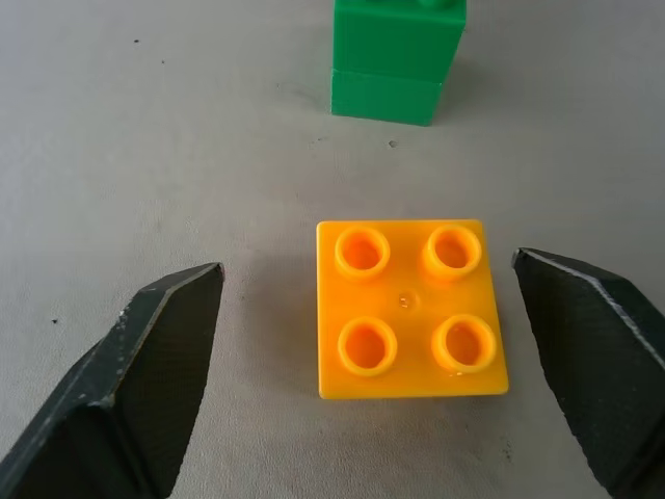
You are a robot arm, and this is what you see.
Give me the depth of the spot at pixel x=457, y=159. -> 0.125 m
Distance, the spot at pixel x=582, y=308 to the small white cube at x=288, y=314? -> I'd need a view that shows the small white cube, and this one doesn't.
Measure how far the spot at pixel x=286, y=293 and the spot at pixel x=416, y=416 are from each other. -> 0.044 m
Give the pixel coordinates of the green cube. -> x=395, y=58
Point to a yellow cube. -> x=411, y=309
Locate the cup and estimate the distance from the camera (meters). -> I can't tell, because I don't see any cup.
